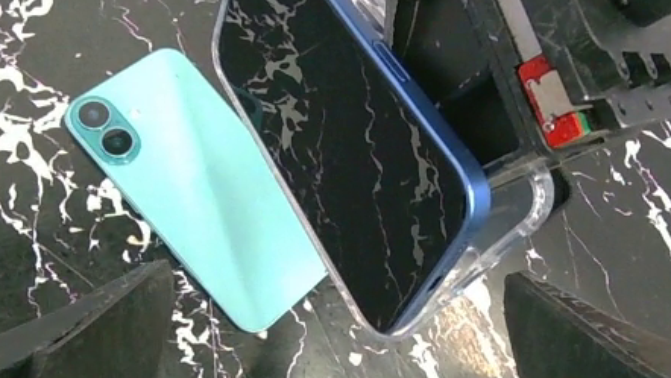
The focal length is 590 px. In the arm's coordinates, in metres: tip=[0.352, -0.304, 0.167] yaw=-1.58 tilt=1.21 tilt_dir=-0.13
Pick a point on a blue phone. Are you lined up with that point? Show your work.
Blue phone: at (160, 131)
Where the gripper would land if it went straight down: (252, 346)
Offset right in the picture ≈ -0.055 m
Offset up in the picture ≈ 0.102 m
Picture right, in the arm's axes = (cos(yaw), sin(yaw)) = (cos(-1.58), sin(-1.58)) = (-0.009, -1.000)
Picture up, in the arm's axes = (-sin(yaw), cos(yaw)) = (1.000, -0.009)
Move = offset right × picture right + offset up × picture up = -0.055 × (-0.009, -1.000) + 0.102 × (1.000, -0.009) = (0.102, 0.054) m
Goal = tip + move = (0.352, -0.304) + (0.102, 0.054) = (0.454, -0.250) m
Length of the move = √(0.102² + 0.054²) = 0.115 m
Lined up (within 0.02 m)? 0.115 ≥ 0.02, so no
